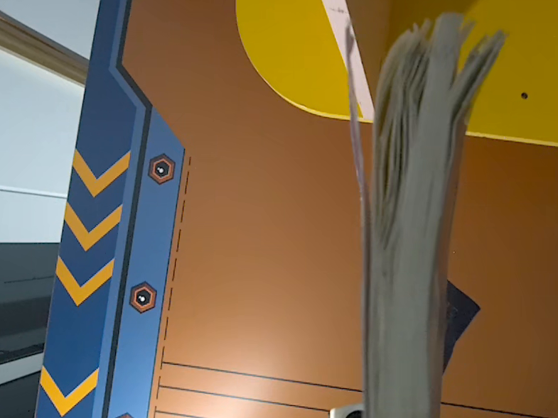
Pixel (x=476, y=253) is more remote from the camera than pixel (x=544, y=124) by 328 mm.
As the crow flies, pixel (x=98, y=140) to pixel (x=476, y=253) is 642 mm.
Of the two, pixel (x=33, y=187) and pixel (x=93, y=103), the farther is pixel (x=33, y=187).
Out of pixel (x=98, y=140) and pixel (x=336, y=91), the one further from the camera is pixel (x=98, y=140).
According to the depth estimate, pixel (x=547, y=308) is 664 mm from the camera.
